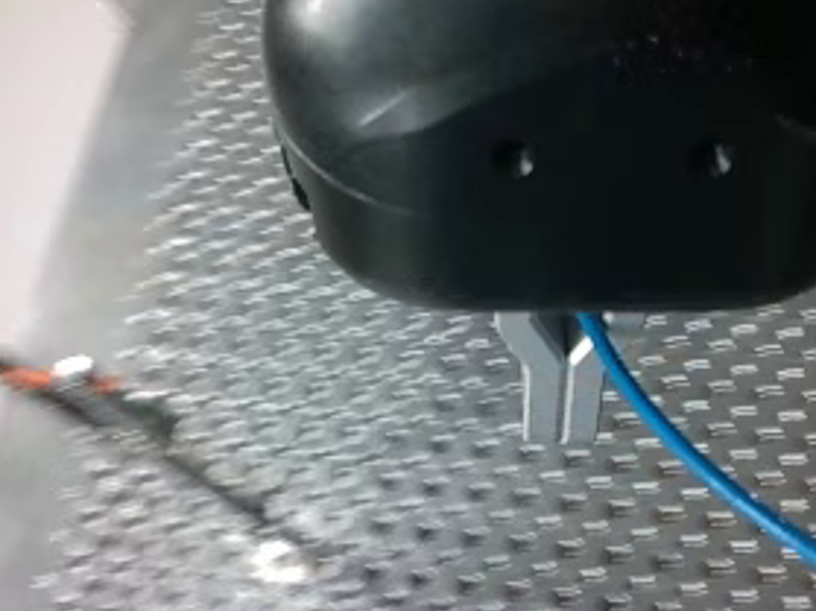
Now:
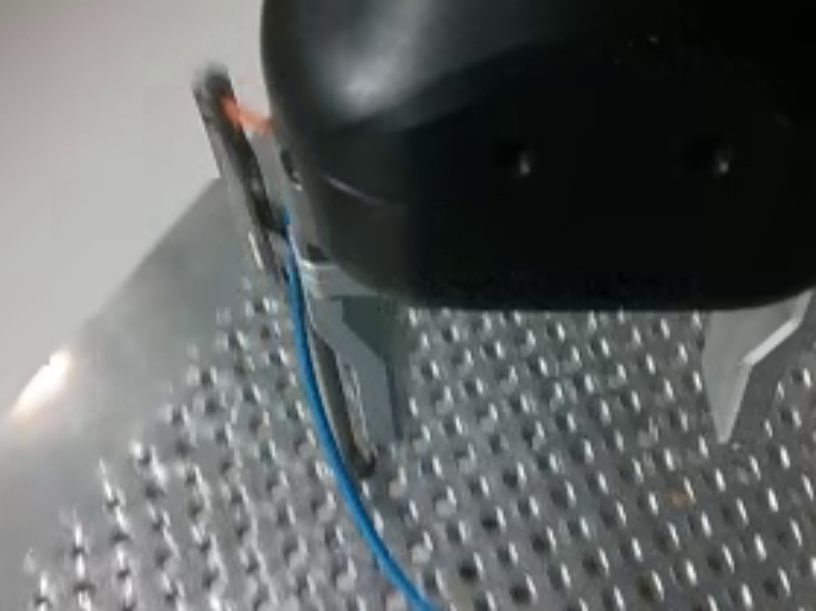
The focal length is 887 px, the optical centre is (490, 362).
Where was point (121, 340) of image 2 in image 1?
[12, 464]
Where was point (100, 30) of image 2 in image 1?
out of view
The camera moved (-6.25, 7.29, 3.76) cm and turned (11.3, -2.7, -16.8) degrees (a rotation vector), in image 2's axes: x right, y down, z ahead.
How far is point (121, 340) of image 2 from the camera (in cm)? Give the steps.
In image 1: (12, 464)
Lens distortion: small
Corrected for the turn = (12, 464) rotated by (-11.3, 2.7, 16.8) degrees = (18, 500)
Shift in y = 500 - 340 = 160 px
Pixels from centre = 500 - 362 = 138 px
Depth = (focal length * move down - pixels from centre * move ahead) / shift = (887 * 7.29 - 138 * 3.76) / 160 = (6466.23 - 518.88) / 160 = 5947.35 / 160 = 37.2 cm
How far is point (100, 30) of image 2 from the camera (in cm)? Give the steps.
In image 1: out of view, so can't triangulate
Depth ≈ 48.7 cm
